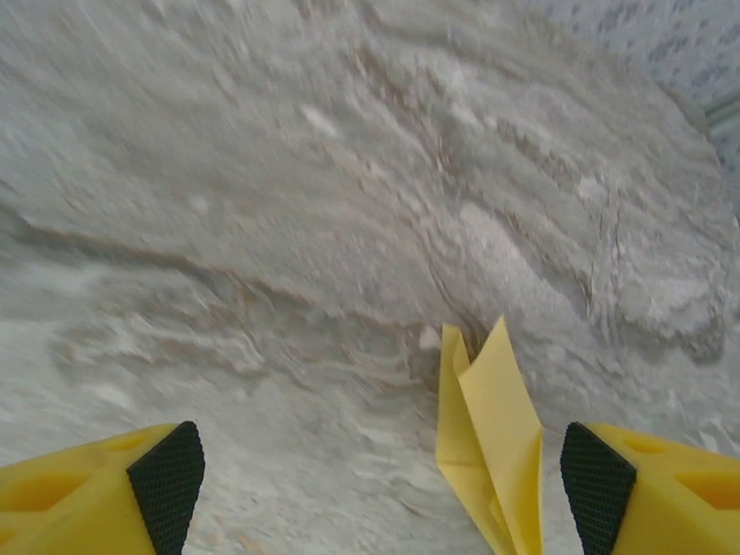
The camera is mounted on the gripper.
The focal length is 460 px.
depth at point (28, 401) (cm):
20.6
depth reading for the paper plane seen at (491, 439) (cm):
31.0
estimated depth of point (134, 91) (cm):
27.2
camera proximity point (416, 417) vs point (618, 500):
point (618, 500)
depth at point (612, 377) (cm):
42.0
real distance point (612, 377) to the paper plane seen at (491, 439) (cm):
18.0
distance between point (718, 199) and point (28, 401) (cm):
81.8
